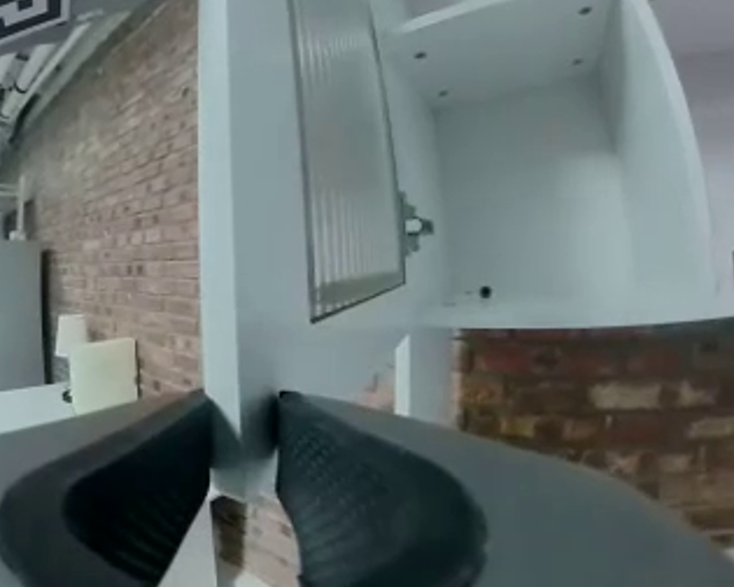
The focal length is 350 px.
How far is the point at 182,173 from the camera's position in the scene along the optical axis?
37.04 inches

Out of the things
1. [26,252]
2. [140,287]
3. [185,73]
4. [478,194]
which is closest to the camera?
[478,194]

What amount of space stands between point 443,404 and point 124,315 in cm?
118.5

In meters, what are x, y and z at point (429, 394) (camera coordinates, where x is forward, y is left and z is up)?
(0.473, -0.082, -0.129)

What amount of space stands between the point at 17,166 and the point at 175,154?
251.1cm

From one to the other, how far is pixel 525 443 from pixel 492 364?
15.7 centimetres

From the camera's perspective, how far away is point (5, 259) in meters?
1.248

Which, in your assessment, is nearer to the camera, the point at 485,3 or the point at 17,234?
the point at 485,3

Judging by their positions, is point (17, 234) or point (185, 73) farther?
point (17, 234)

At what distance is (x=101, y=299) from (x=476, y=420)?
1435 mm

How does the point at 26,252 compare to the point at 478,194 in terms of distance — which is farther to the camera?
the point at 26,252

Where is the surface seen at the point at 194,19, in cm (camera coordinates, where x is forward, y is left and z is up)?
(86.6, 53.1, 93.0)

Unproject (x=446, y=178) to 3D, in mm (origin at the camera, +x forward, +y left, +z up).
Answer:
(574, -135, 182)

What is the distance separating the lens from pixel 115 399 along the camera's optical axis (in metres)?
1.040

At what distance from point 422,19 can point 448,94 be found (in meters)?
0.189

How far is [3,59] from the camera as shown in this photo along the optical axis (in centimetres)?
92.7

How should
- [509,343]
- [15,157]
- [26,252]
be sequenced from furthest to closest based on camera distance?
[15,157] → [26,252] → [509,343]

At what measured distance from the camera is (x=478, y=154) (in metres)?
0.551

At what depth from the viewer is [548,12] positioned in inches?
12.52

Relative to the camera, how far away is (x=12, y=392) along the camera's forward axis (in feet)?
3.551

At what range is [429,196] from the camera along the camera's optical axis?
0.473 m

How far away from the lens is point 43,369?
148.5 cm

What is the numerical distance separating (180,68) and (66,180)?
3.599 ft
